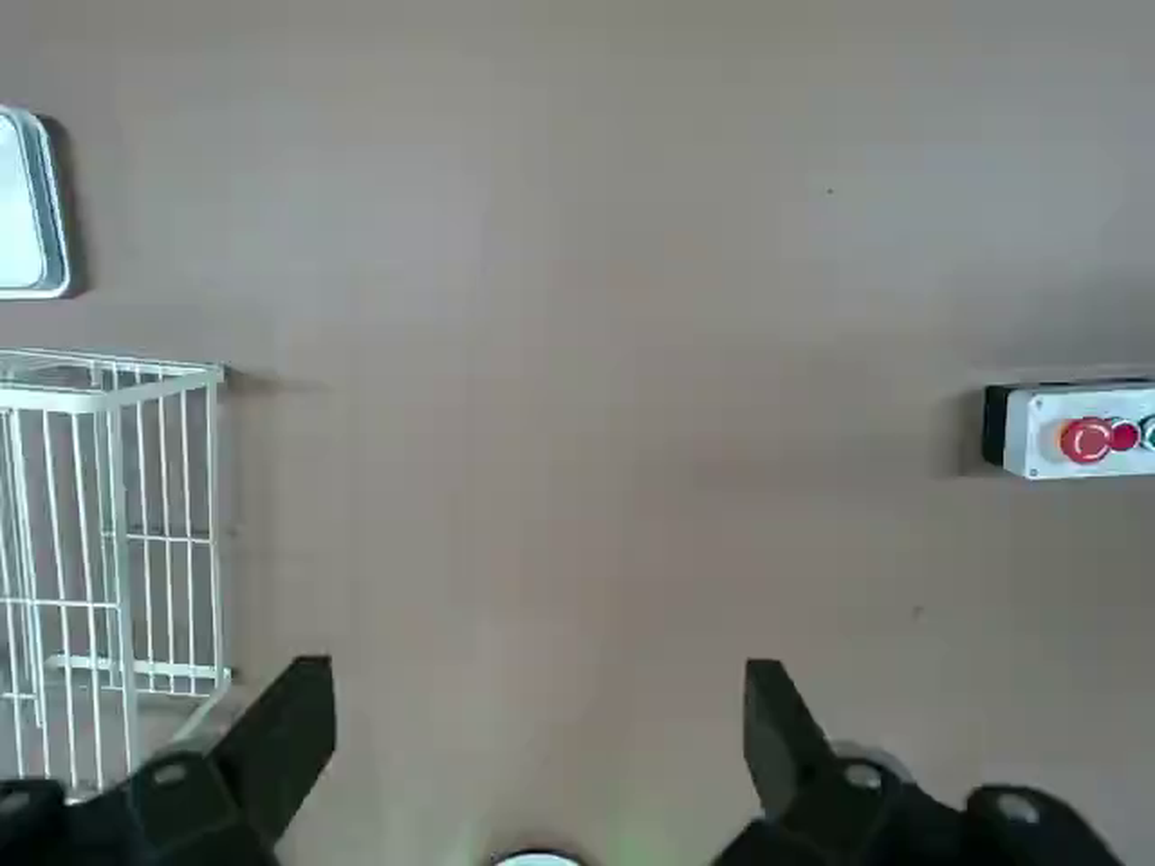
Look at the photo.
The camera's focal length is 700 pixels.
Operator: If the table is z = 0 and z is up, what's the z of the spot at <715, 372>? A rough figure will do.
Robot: Its height is 0 mm.
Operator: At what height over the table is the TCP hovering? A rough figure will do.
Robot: The tips are 476 mm up.
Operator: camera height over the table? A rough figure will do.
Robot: It's 618 mm up.
